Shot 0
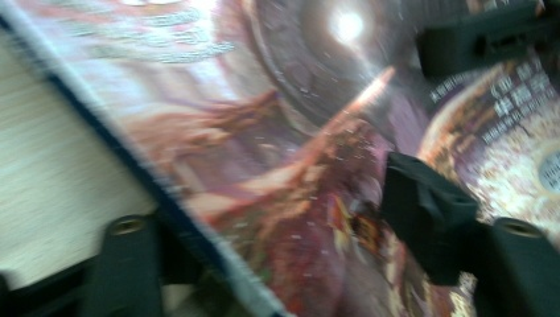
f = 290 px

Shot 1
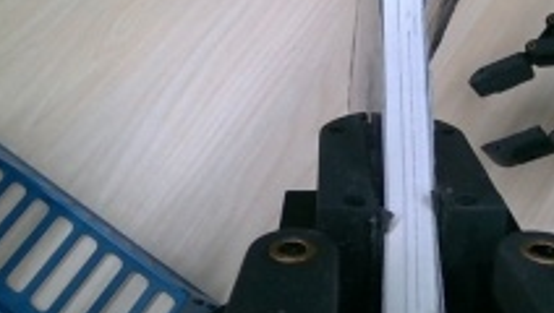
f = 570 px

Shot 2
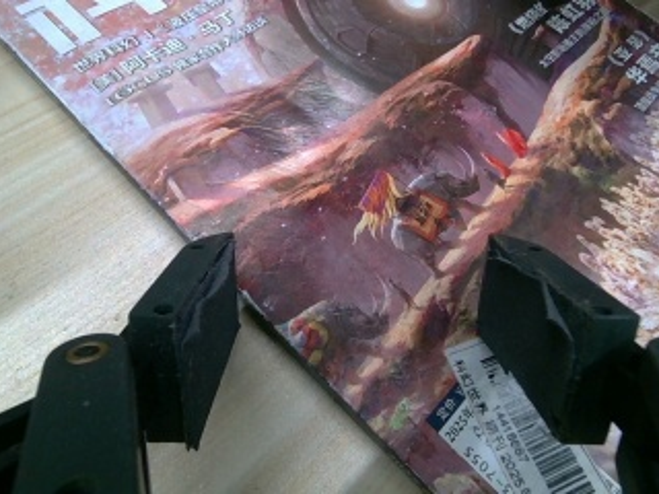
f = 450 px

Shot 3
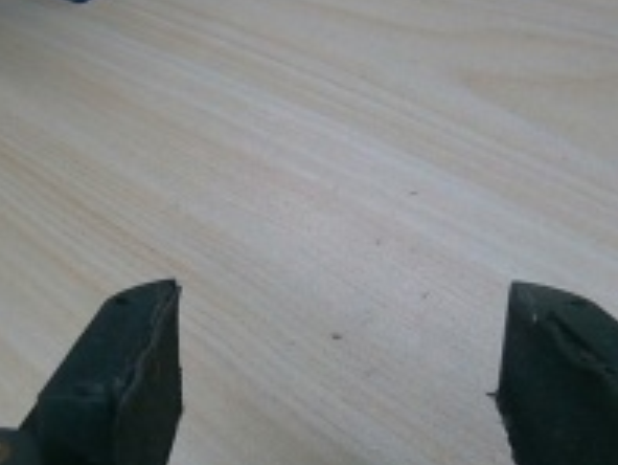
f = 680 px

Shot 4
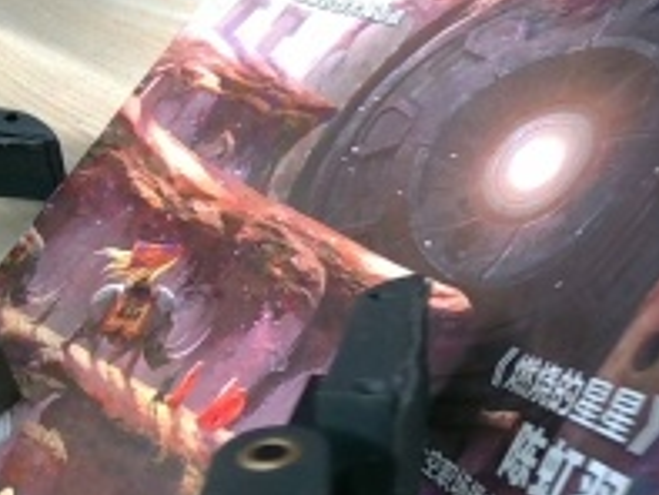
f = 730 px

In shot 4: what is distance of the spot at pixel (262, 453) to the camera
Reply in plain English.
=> The camera is separated from the spot at pixel (262, 453) by 7.3 cm.
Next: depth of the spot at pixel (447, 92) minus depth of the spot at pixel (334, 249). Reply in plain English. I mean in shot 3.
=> The extra depth of the spot at pixel (447, 92) over the spot at pixel (334, 249) is 2.7 cm.
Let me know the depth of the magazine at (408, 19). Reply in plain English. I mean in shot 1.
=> The depth of the magazine at (408, 19) is 8.9 cm.
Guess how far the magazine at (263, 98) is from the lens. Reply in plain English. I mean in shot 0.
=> In camera coordinates, the magazine at (263, 98) has a depth of 9.3 cm.
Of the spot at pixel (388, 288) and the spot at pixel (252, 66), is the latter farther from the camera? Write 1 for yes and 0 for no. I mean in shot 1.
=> 1
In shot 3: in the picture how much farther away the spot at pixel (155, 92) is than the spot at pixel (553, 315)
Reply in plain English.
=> The front-to-back separation from the spot at pixel (553, 315) back to the spot at pixel (155, 92) is 13.1 cm.
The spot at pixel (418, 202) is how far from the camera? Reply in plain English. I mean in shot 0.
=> From the lens, the spot at pixel (418, 202) is about 7.1 cm away.
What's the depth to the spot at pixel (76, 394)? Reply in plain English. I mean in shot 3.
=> The camera depth at the spot at pixel (76, 394) is 6.7 cm.
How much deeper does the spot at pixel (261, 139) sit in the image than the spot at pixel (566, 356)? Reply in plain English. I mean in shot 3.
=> Compared with the spot at pixel (566, 356), the spot at pixel (261, 139) is farther from the lens by 11.7 cm.
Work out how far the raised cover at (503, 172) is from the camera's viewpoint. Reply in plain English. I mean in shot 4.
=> The camera sees the raised cover at (503, 172) at a depth of 12.8 cm.
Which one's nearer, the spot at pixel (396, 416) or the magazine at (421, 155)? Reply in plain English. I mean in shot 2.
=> Comparing how far the spot at pixel (396, 416) and the magazine at (421, 155) are from the camera, the nearer is the spot at pixel (396, 416).
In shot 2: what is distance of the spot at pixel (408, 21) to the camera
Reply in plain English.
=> The estimated depth of the spot at pixel (408, 21) from the camera is 15.7 cm.
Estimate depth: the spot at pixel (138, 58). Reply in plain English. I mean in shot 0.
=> The camera sees the spot at pixel (138, 58) at a depth of 7.9 cm.
